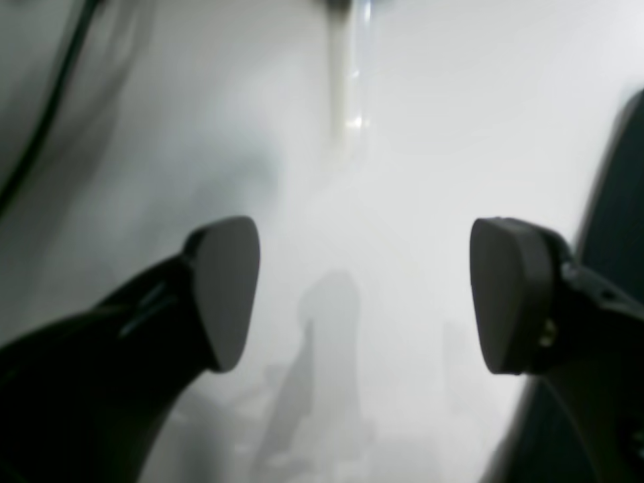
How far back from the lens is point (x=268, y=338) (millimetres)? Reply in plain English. Point (x=268, y=338) is at a depth of 210 millimetres.
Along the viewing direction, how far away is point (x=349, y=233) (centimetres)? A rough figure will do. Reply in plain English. Relative to the camera, point (x=349, y=233) sits at a depth of 21 centimetres.
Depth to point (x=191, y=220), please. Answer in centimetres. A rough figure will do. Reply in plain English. Point (x=191, y=220) sits 22 centimetres from the camera.
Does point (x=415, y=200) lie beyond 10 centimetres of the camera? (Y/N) Y.
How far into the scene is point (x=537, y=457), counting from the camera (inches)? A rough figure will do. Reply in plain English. Point (x=537, y=457) has a depth from the camera of 7 inches.
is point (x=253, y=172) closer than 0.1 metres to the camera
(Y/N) N.
